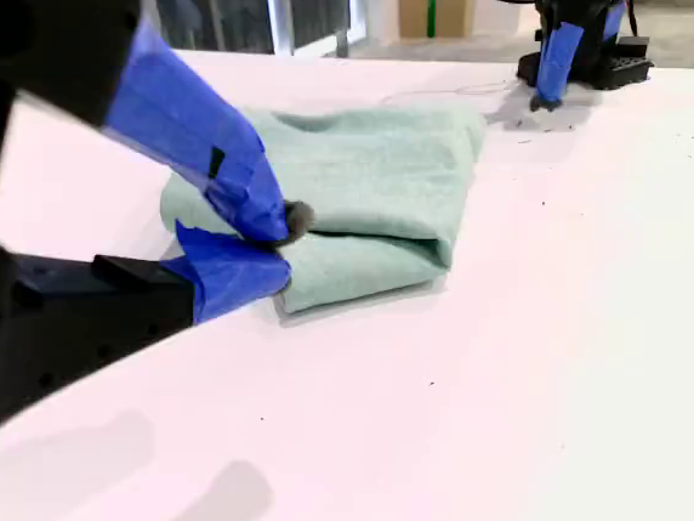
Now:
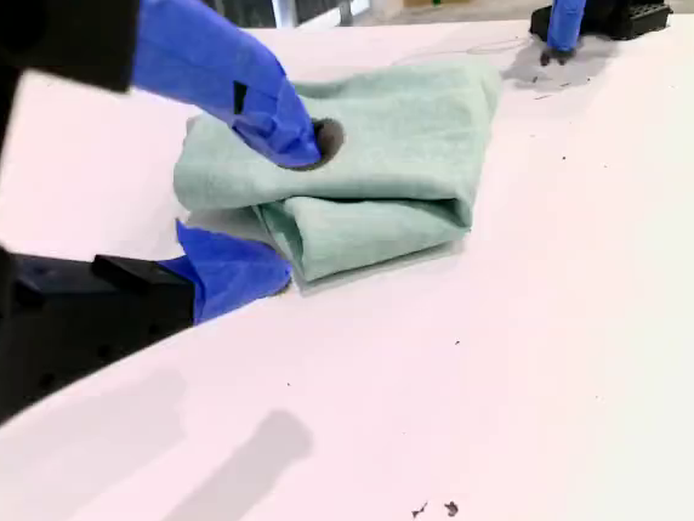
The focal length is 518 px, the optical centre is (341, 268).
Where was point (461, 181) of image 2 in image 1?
[443, 223]
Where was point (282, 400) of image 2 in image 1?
[253, 435]
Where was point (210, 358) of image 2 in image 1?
[184, 389]
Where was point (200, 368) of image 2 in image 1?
[173, 399]
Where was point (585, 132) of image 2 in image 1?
[564, 179]
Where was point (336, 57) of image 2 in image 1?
[331, 88]
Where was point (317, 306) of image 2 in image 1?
[295, 339]
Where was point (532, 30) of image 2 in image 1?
[519, 75]
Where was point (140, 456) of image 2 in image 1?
[104, 489]
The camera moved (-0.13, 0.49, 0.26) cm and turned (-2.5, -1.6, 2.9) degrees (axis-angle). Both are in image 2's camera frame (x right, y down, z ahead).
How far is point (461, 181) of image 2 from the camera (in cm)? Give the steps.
Match in image 1: (443, 223)
Lens distortion: too large to triangulate
Depth by eye ~ 17.7 cm
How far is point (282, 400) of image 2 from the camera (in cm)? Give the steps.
Match in image 1: (253, 435)
Lens distortion: too large to triangulate
Depth by eye ~ 13.7 cm
